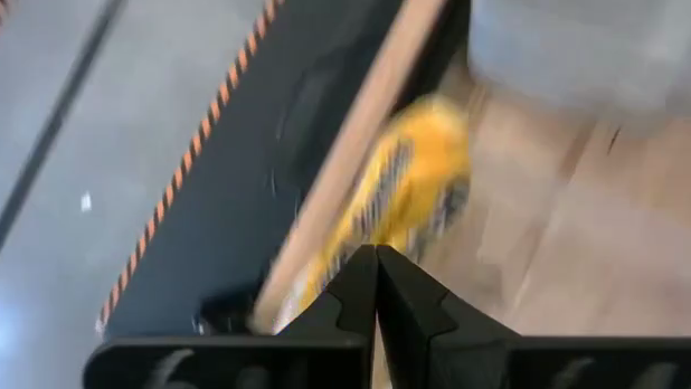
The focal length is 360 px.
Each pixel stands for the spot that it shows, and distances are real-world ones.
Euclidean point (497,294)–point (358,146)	121 millimeters
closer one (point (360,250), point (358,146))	point (360,250)
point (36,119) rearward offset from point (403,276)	1277 millimeters
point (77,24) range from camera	1380 millimeters
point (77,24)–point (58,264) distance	906 millimeters
